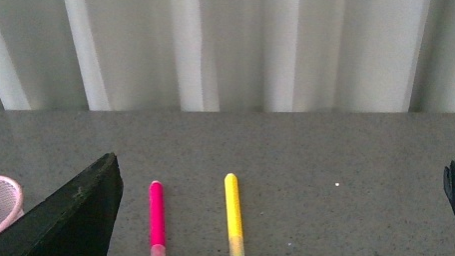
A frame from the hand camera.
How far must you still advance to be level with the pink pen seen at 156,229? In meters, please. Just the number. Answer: 0.218
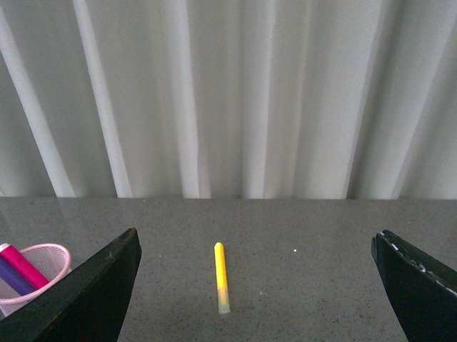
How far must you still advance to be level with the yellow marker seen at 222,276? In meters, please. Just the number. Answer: 0.227
